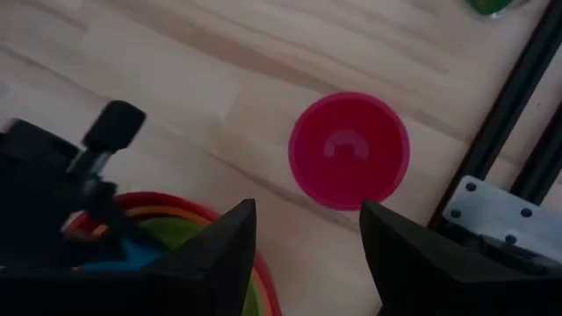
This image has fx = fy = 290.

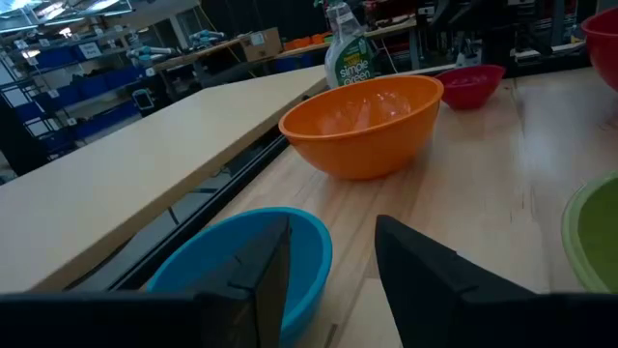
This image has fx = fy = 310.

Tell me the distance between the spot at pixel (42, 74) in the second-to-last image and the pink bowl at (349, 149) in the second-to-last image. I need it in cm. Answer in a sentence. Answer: Measured in 3D, the distance from the spot at pixel (42, 74) in the second-to-last image to the pink bowl at (349, 149) in the second-to-last image is 46.4 cm.
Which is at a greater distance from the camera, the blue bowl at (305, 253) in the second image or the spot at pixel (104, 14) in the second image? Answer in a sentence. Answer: Checking the blue bowl at (305, 253) in the second image against the spot at pixel (104, 14) in the second image, the farther from the camera turns out to be the spot at pixel (104, 14) in the second image.
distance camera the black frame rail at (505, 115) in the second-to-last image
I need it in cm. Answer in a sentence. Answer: Seen from the camera, the black frame rail at (505, 115) in the second-to-last image lies at a depth of 27.9 cm.
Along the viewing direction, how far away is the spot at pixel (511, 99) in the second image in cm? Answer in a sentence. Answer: Relative to the camera, the spot at pixel (511, 99) in the second image sits at a depth of 52.0 cm.
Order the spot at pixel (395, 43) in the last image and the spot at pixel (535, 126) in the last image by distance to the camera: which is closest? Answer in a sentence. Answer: When the spot at pixel (395, 43) in the last image and the spot at pixel (535, 126) in the last image are compared by distance to the camera, the closer is the spot at pixel (535, 126) in the last image.
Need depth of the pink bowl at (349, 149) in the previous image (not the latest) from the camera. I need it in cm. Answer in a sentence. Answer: The pink bowl at (349, 149) in the previous image (not the latest) appears at a camera distance of 31.0 cm.
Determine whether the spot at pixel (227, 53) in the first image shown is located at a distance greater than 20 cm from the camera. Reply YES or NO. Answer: YES
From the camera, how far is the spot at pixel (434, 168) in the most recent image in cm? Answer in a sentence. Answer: The estimated depth of the spot at pixel (434, 168) in the most recent image from the camera is 40.4 cm.
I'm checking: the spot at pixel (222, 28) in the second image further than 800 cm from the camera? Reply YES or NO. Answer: NO
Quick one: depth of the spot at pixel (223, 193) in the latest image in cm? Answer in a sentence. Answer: In camera coordinates, the spot at pixel (223, 193) in the latest image has a depth of 47.2 cm.
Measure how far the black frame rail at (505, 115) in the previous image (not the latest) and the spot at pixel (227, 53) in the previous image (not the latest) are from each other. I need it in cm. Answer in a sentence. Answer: The segment joining the black frame rail at (505, 115) in the previous image (not the latest) and the spot at pixel (227, 53) in the previous image (not the latest) has a length of 31.4 cm.
